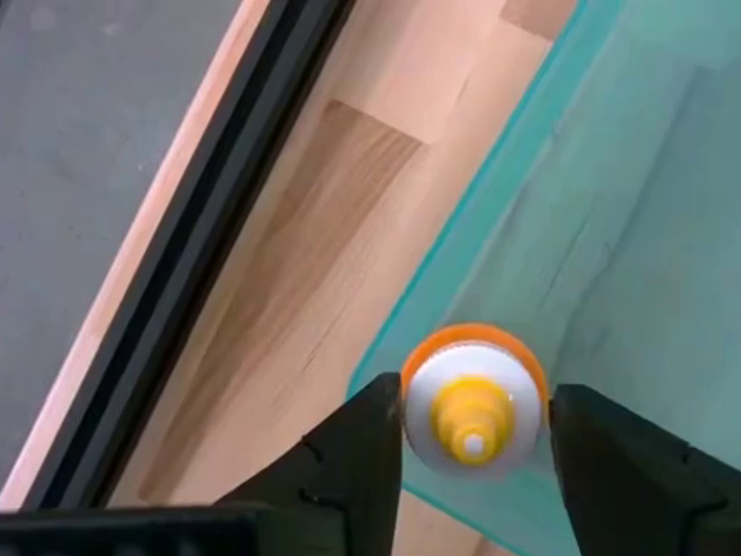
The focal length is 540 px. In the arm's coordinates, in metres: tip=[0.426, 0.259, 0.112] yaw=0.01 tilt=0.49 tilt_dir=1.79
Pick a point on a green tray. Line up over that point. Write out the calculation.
Green tray: at (701, 232)
Going straight down, the gripper lands at: (483, 399)
Gap right in the image ~ 0.076 m
Gap up in the image ~ 0.055 m
Image right, in the arm's axes = (cos(yaw), sin(yaw)) = (cos(0.01), sin(0.01)) = (1.000, 0.010)
Image up, in the arm's axes = (-sin(yaw), cos(yaw)) = (-0.010, 1.000)
Move = gap right * image right + gap up * image up = 0.076 * (1.000, 0.010) + 0.055 * (-0.010, 1.000) = (0.075, 0.056) m
New position = tip + move = (0.426, 0.259) + (0.075, 0.056) = (0.501, 0.315) m
Distance to move = sqrt(0.075**2 + 0.056**2) = 0.094 m
Lined up already (within 0.02 m)? 0.094 >= 0.02, so no
